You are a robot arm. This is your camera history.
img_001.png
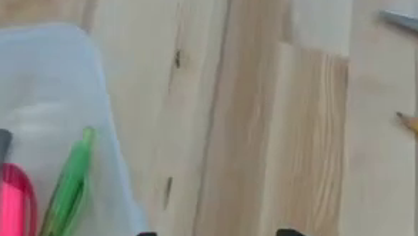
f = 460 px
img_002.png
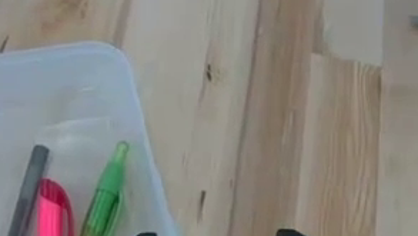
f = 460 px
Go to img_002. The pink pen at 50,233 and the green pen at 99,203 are 2.7 centimeters apart.
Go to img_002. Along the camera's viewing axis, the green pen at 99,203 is 21.8 centimeters out.
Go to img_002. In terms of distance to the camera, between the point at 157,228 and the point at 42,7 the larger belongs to the point at 42,7.
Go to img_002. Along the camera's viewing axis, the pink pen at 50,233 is 20.4 centimeters out.
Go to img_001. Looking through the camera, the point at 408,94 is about 29.3 centimeters away.
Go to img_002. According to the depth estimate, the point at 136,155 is 23.0 centimeters from the camera.
